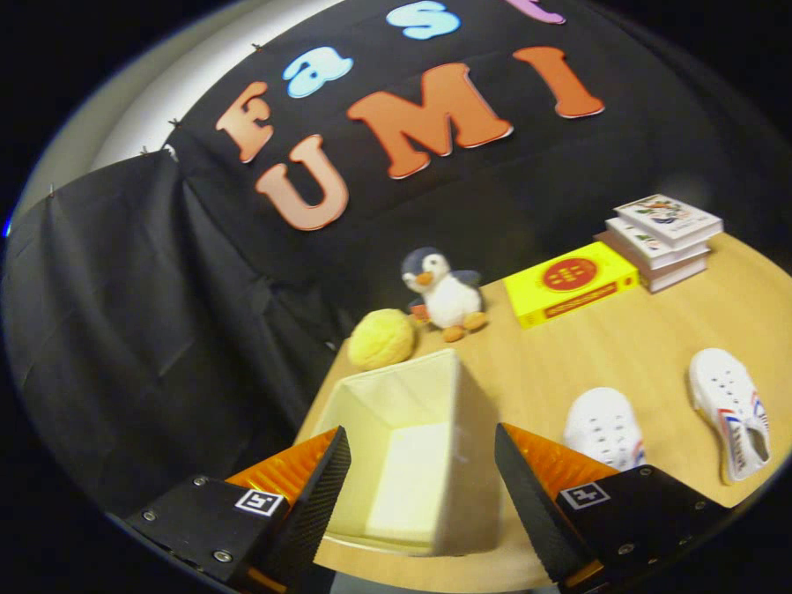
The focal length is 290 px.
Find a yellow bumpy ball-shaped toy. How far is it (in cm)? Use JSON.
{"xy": [382, 342], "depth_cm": 62.0}
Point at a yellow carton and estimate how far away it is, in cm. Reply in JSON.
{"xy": [589, 273], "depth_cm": 51.7}
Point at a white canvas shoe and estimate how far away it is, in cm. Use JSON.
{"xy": [602, 427], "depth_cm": 24.6}
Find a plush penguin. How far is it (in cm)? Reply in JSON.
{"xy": [448, 289], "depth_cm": 60.4}
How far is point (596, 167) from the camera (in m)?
0.588
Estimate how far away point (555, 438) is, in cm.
31.1
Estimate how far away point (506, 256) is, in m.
0.813
